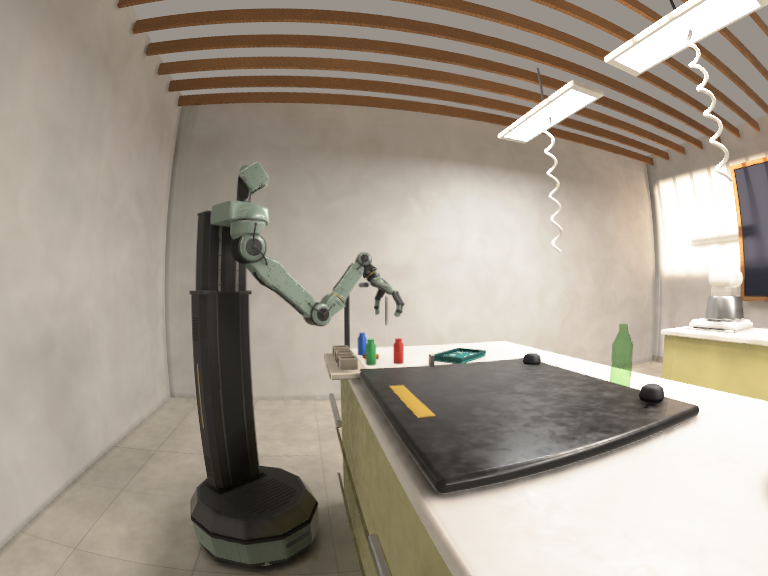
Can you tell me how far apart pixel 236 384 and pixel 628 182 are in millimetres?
5761

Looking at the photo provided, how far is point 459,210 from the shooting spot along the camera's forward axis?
4.039m

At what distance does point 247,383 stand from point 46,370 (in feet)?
4.087

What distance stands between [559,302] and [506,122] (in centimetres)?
231.2

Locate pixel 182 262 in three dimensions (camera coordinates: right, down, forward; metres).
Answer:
(-2.061, -0.261, 3.417)

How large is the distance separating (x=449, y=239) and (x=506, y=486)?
12.047 ft

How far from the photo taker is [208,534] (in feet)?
3.695

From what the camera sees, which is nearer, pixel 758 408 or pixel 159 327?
pixel 758 408

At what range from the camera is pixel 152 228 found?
3.001 metres

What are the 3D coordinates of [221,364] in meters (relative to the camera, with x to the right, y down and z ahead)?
(-0.665, 0.313, 1.402)

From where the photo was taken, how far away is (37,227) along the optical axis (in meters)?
1.333

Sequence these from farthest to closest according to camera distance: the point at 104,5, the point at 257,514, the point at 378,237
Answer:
1. the point at 378,237
2. the point at 104,5
3. the point at 257,514

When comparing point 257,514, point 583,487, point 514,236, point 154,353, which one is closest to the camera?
point 583,487

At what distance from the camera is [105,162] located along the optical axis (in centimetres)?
200.4

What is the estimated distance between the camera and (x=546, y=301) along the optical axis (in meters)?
4.282

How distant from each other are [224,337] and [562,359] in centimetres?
139.5

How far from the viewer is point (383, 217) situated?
385.8cm

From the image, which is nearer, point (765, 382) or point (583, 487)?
point (583, 487)

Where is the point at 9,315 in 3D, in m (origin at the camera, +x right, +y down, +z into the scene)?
(-1.776, 0.130, 1.118)

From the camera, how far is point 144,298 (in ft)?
9.374

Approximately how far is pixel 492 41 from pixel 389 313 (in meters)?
2.790

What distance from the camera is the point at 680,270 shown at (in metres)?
4.264

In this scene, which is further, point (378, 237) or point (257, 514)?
point (378, 237)
